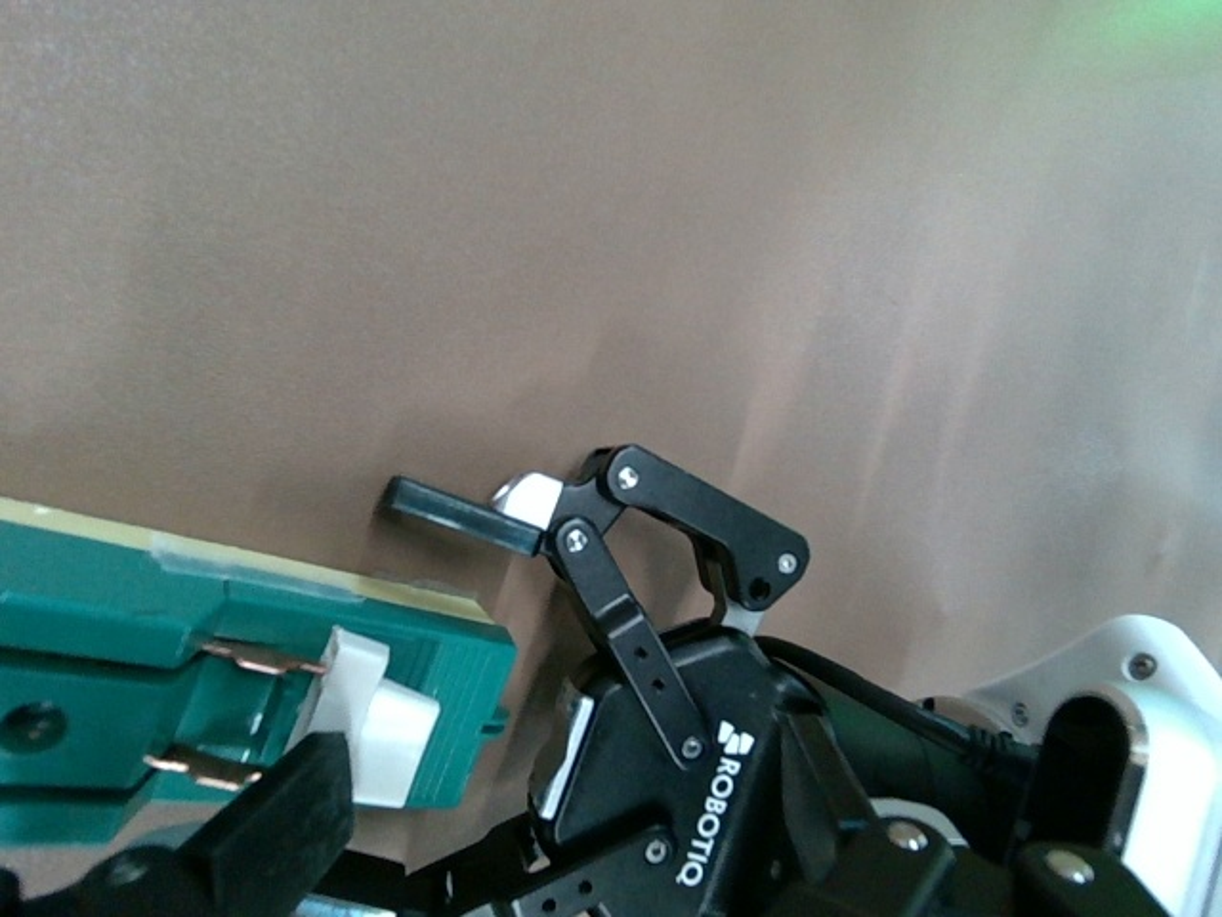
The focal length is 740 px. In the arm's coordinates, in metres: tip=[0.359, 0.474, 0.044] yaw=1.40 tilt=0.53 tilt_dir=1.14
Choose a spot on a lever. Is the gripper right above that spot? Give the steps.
Lever: at (375, 728)
Where the gripper would land: (564, 728)
Error right in the picture: about -0.039 m
Error up in the picture: about 0.008 m
Picture right, in the arm's axes = (cos(yaw), sin(yaw)) = (cos(1.40), sin(1.40)) = (0.170, 0.985)
Picture up, in the arm's axes = (-sin(yaw), cos(yaw)) = (-0.985, 0.170)
Move = error right * picture right + error up * picture up = -0.039 * (0.170, 0.985) + 0.008 * (-0.985, 0.170) = (-0.015, -0.037) m
New position = tip + move = (0.359, 0.474) + (-0.015, -0.037) = (0.344, 0.437) m
Distance to move = sqrt((-0.015)^2 + (-0.037)^2) = 0.040 m
Lined up (within 0.02 m)? 0.040 >= 0.02, so no
